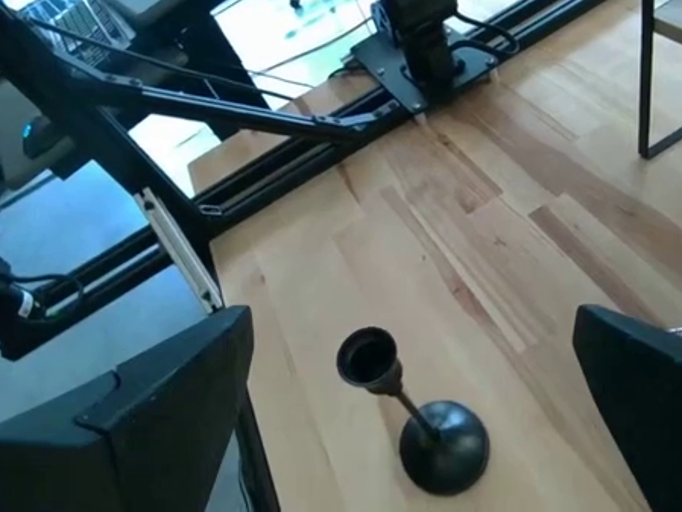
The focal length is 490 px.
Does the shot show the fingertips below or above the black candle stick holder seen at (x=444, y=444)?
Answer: Above.
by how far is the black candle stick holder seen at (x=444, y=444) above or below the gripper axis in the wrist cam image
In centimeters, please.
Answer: down 21.2
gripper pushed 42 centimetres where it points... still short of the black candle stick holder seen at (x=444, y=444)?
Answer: No.
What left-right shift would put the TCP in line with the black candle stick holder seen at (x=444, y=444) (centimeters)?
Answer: right 3.8
